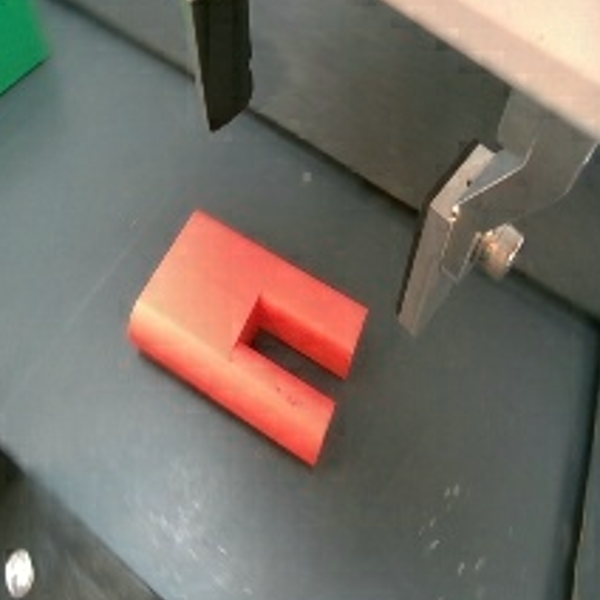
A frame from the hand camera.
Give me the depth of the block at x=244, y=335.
Its depth is about 21.2 centimeters.
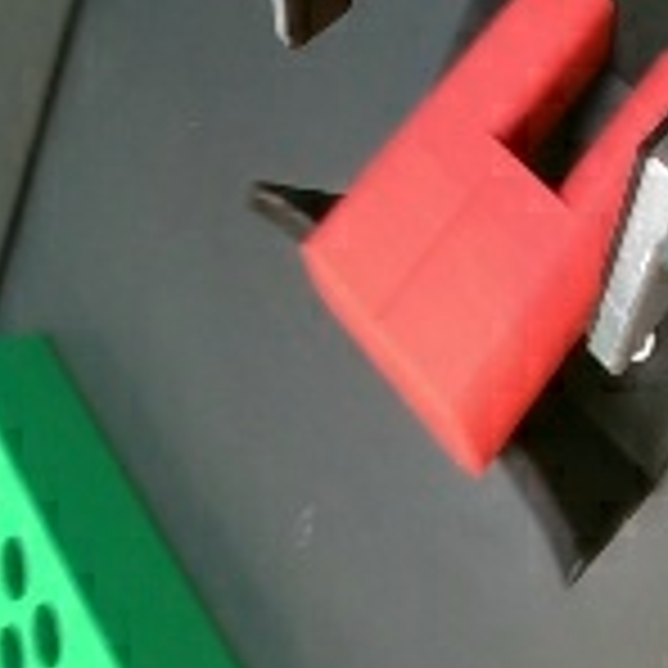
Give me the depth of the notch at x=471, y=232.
Its depth is about 17.5 centimeters.
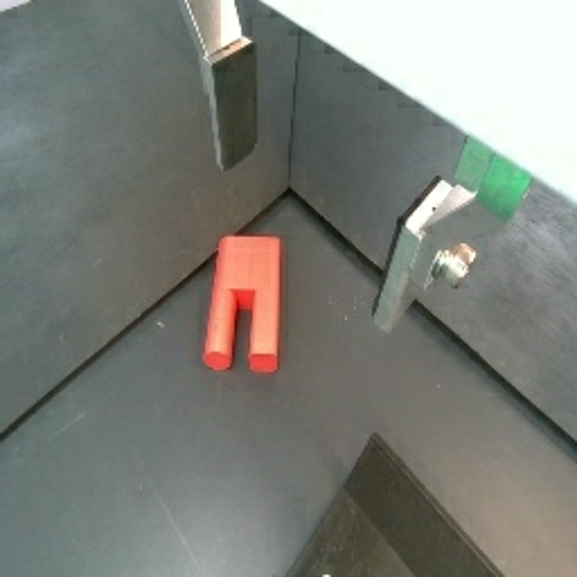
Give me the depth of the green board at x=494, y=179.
Its depth is about 9.0 centimeters.
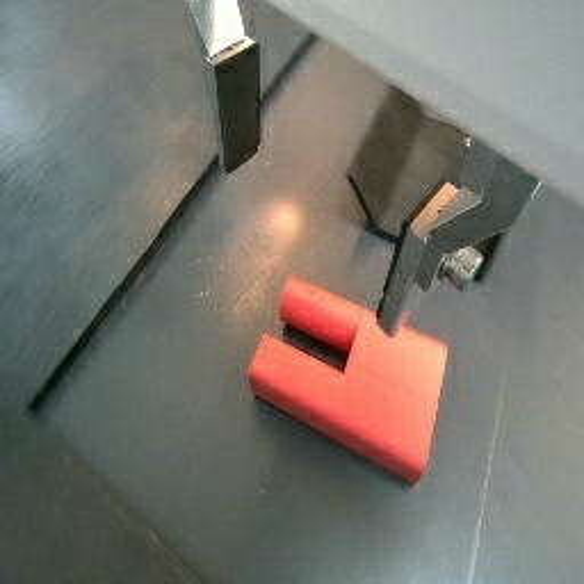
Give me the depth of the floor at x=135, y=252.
Its depth is about 26.3 centimeters.
